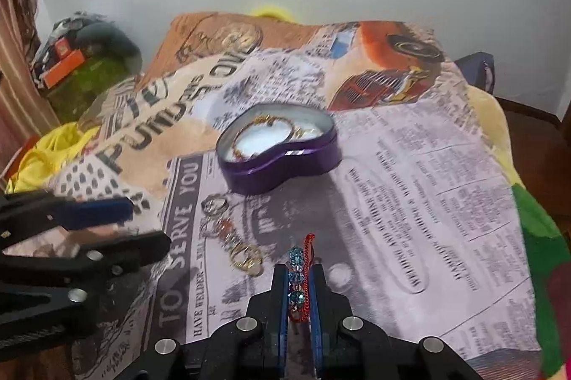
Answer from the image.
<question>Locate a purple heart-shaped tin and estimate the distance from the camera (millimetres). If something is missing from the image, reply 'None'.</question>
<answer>285,171, 202 millimeters</answer>
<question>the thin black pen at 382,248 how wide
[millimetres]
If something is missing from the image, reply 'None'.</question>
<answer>None</answer>
